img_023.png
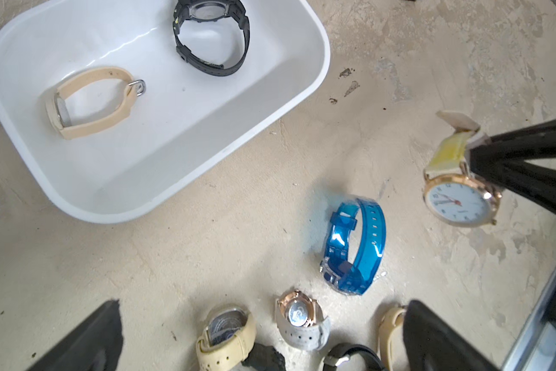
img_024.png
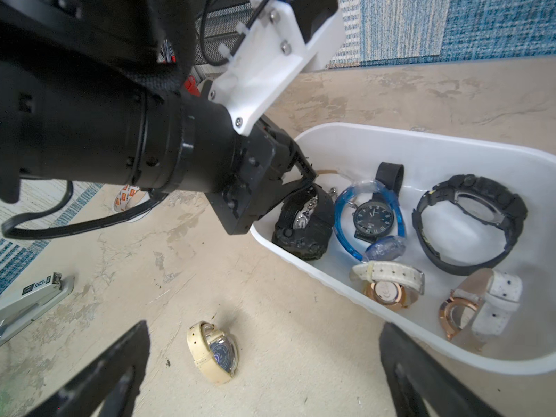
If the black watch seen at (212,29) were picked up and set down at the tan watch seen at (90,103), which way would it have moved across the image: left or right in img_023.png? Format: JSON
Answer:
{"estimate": "left"}
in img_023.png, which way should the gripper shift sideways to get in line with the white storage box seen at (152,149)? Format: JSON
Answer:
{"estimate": "left"}
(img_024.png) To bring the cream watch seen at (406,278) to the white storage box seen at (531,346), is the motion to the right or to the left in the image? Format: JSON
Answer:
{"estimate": "right"}
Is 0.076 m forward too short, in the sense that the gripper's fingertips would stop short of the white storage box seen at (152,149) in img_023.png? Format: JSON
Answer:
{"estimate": true}
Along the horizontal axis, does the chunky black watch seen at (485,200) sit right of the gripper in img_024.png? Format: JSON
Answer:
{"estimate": true}
